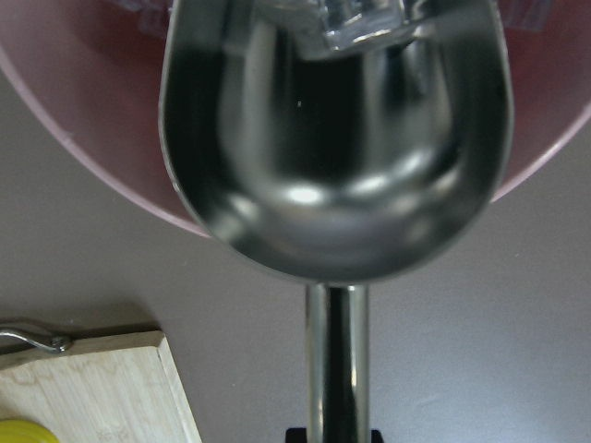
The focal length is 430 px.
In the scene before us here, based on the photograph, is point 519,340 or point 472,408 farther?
point 472,408

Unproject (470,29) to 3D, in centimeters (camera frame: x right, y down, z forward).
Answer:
(5.2, -5.7, 12.7)

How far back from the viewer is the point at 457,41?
0.424 ft

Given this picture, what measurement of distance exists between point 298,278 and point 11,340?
0.256m

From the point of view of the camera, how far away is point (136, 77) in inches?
6.95

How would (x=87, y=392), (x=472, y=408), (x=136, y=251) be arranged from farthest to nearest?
1. (x=472, y=408)
2. (x=87, y=392)
3. (x=136, y=251)

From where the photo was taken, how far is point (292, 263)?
0.414ft

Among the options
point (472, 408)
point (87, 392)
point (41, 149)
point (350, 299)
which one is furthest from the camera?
point (472, 408)

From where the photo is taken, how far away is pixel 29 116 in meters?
0.223

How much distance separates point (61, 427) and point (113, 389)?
54mm

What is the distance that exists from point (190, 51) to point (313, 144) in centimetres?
4.7

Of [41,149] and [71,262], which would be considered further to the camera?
[71,262]

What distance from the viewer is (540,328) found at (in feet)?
0.954

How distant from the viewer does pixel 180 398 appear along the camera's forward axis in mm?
298

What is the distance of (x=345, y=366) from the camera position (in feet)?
0.355

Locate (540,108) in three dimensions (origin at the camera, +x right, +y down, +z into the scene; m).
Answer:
(0.090, -0.041, 0.158)

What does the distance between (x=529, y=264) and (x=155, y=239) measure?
0.232 meters

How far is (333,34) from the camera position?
13.4 cm

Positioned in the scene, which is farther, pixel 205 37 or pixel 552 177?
pixel 552 177

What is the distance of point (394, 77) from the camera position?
136mm

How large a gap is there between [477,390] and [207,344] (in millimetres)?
200

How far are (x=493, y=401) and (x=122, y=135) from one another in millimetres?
314

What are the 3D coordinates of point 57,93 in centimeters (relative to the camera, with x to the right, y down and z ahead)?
(-8.3, -4.4, 14.8)
